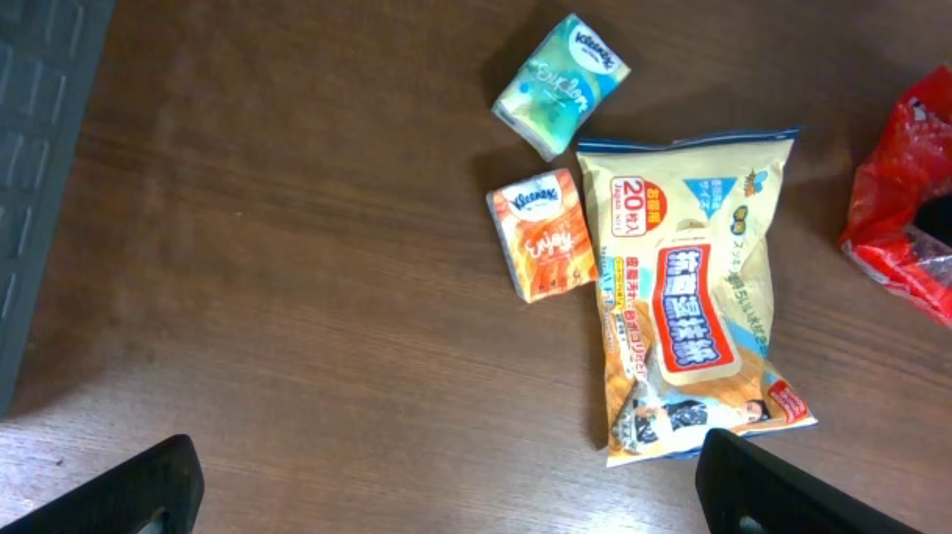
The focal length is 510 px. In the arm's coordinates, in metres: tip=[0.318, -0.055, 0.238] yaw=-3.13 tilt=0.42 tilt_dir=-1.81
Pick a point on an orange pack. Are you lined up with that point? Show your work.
Orange pack: pixel (536, 211)
Spot straight below the gripper: (411, 311)
Gap right in the image ~ 0.076 m
Gap up in the image ~ 0.065 m
Image right, in the arm's axes = (cos(yaw), sin(yaw)) = (cos(-3.13), sin(-3.13)) = (-1.000, -0.012)
Image up, in the arm's axes = (-sin(yaw), cos(yaw)) = (0.012, -1.000)
Move = gap right * image right + gap up * image up = 0.076 * (-1.000, -0.012) + 0.065 * (0.012, -1.000) = (-0.075, -0.066) m
New position = tip + move = (0.318, -0.055) + (-0.075, -0.066) = (0.243, -0.121) m
Length of the move = sqrt((-0.075)**2 + (-0.066)**2) = 0.100 m
Lined up (within 0.02 m)? 0.100 >= 0.02, so no
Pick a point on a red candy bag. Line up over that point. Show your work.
Red candy bag: pixel (901, 192)
Spot straight below the gripper: (411, 311)
Gap right in the image ~ 0.320 m
Gap up in the image ~ 0.083 m
Image right, in the arm's axes = (cos(yaw), sin(yaw)) = (cos(-3.13), sin(-3.13)) = (-1.000, -0.012)
Image up, in the arm's axes = (-sin(yaw), cos(yaw)) = (0.012, -1.000)
Move = gap right * image right + gap up * image up = 0.320 * (-1.000, -0.012) + 0.083 * (0.012, -1.000) = (-0.319, -0.087) m
New position = tip + move = (0.318, -0.055) + (-0.319, -0.087) = (-0.001, -0.142) m
Length of the move = sqrt((-0.319)**2 + (-0.087)**2) = 0.331 m
Lined up to begin with (within 0.02 m)? 0.331 >= 0.02, so no
